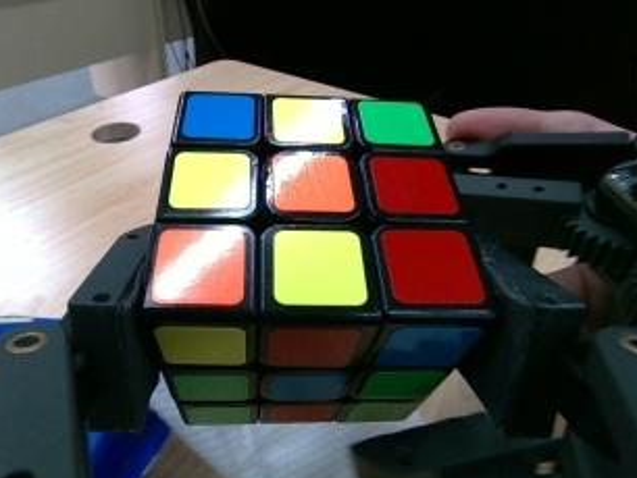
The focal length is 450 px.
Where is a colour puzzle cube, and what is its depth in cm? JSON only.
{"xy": [317, 314], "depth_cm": 6.4}
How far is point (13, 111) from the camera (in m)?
1.509
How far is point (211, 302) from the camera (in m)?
0.064
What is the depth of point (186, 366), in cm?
7.7
